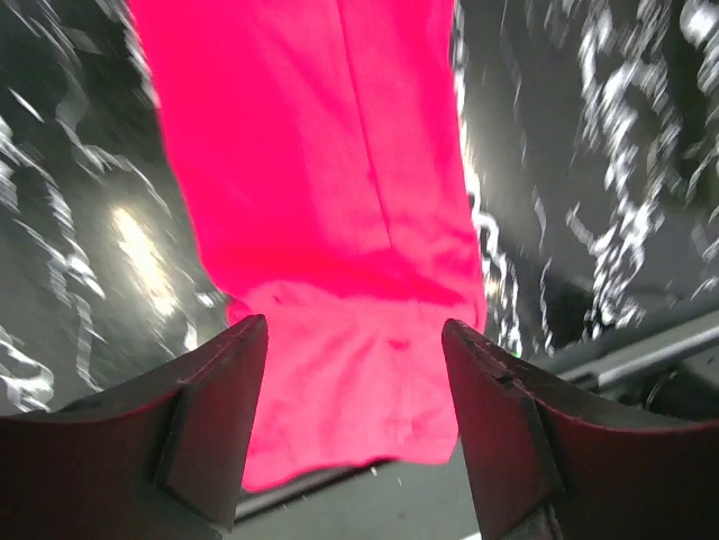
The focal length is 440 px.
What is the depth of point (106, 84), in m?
0.254
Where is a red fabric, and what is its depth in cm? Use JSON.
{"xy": [308, 111], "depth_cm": 27.6}
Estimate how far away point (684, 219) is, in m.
0.383
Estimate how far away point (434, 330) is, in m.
0.345
